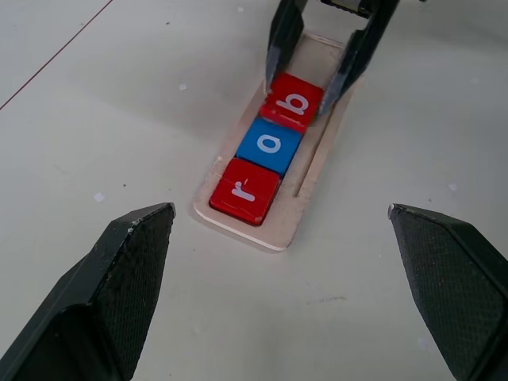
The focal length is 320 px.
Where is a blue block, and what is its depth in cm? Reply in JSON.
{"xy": [268, 144], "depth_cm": 19.1}
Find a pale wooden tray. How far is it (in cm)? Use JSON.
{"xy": [316, 59], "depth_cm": 22.2}
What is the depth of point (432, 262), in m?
0.079
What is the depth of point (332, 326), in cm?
15.5
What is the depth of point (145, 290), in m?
0.078
